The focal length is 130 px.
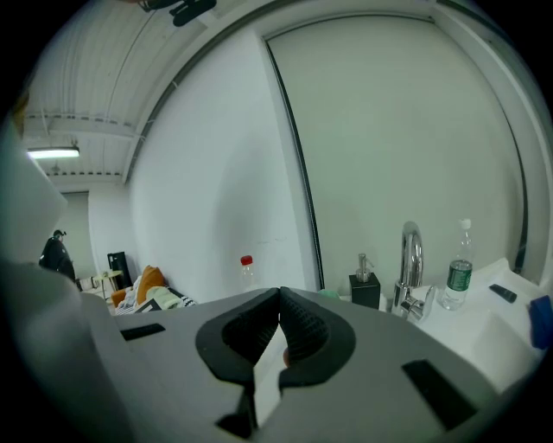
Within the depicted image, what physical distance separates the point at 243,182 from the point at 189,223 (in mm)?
469

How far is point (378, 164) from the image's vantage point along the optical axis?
15.85 inches

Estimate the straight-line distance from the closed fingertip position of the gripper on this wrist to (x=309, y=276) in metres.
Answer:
0.401

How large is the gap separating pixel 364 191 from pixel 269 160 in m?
0.369

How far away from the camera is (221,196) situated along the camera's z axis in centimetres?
53.6

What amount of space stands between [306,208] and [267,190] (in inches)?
6.95

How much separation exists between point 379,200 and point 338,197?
160 millimetres

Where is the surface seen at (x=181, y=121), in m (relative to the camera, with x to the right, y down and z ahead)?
(-0.735, -0.769, 0.717)

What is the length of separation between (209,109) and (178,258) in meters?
1.019

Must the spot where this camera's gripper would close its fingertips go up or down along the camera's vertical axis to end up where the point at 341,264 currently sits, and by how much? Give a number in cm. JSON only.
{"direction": "down", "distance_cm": 12.0}

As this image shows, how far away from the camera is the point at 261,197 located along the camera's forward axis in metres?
0.445

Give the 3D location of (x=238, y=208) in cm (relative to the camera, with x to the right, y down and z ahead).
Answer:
(-15.2, -5.4, 49.5)

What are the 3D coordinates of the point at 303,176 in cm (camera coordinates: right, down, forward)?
(10.7, -19.1, 52.1)

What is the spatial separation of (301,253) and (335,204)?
23.7 centimetres

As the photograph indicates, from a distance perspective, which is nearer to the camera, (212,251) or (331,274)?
(331,274)

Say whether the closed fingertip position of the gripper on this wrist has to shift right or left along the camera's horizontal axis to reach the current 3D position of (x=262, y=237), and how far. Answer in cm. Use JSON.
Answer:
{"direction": "left", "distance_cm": 4.8}

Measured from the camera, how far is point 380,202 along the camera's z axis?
41.4cm

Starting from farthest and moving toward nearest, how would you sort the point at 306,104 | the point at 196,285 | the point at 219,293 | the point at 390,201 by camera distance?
the point at 196,285
the point at 219,293
the point at 306,104
the point at 390,201

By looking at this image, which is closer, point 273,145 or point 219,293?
point 273,145

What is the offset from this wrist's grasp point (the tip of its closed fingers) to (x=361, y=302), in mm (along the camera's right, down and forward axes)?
(197, 130, 132)

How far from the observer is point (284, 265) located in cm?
42.6

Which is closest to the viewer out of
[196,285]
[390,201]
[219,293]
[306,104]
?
[390,201]

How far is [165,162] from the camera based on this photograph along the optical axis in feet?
2.783

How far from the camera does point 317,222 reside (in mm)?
517

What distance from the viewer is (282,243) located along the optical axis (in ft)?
1.390

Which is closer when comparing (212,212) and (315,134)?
(315,134)

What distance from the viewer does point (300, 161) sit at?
52.2 cm
